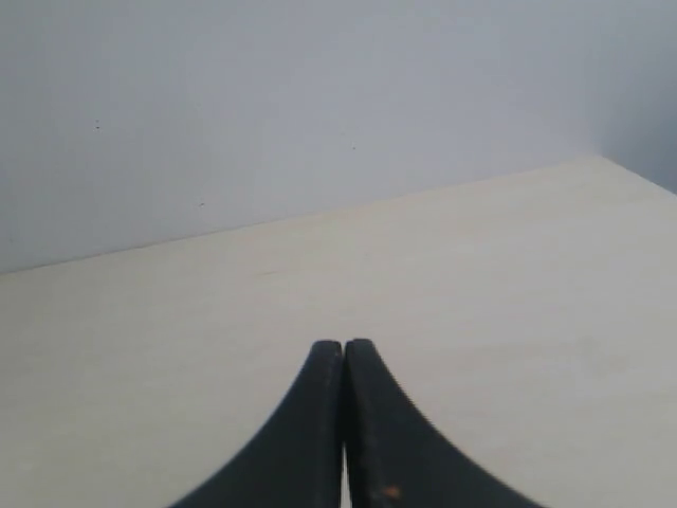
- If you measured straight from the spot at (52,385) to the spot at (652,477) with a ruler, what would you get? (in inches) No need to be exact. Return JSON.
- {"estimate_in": 18}
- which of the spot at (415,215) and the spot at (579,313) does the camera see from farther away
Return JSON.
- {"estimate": "spot at (415,215)"}
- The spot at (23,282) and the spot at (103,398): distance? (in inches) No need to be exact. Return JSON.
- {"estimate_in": 11}
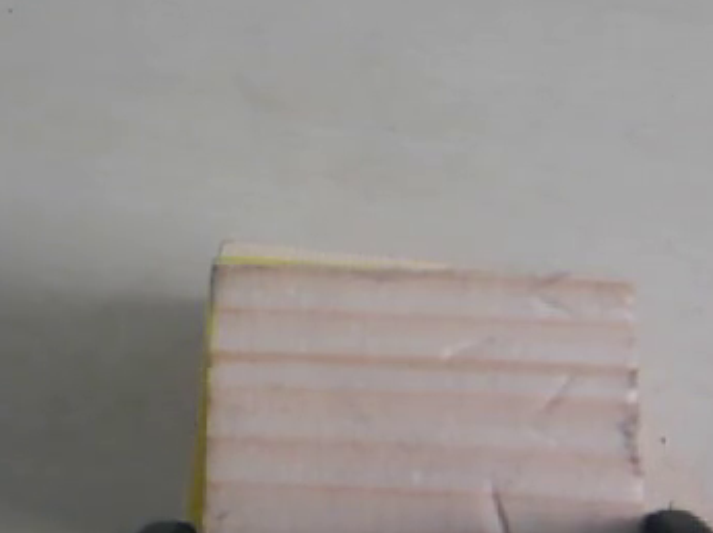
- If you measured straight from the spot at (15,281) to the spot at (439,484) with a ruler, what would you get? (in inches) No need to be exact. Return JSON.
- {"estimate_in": 9}
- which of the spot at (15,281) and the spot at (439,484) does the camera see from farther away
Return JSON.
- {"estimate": "spot at (15,281)"}
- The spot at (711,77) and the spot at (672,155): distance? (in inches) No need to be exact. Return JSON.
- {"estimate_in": 1}
